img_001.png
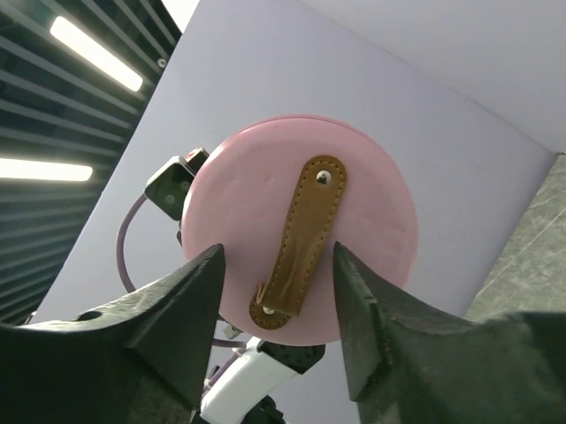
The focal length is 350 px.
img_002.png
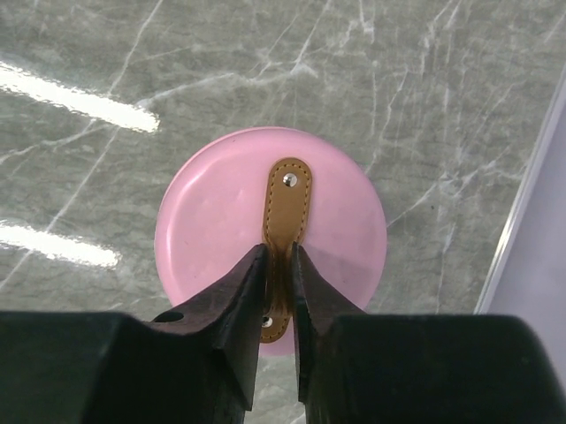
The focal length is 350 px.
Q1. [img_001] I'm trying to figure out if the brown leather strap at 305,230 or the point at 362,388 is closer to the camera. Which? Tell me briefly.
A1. the point at 362,388

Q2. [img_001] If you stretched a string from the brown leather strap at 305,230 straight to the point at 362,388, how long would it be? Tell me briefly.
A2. Estimated: 7.4 cm.

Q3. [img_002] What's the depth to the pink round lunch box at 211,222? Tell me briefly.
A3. About 14.6 cm from the camera.

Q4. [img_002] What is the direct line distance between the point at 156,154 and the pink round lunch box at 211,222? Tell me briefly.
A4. I get 17.3 cm.

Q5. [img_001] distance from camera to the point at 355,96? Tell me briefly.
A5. 79.7 cm from the camera.

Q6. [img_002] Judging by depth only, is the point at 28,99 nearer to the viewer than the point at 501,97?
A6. Yes

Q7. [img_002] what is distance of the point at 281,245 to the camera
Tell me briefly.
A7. Roughly 14.8 cm from the viewpoint.

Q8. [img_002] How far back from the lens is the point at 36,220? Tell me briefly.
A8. Looks like 28.2 cm.

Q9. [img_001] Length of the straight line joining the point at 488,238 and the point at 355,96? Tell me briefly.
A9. Looks like 46.0 cm.

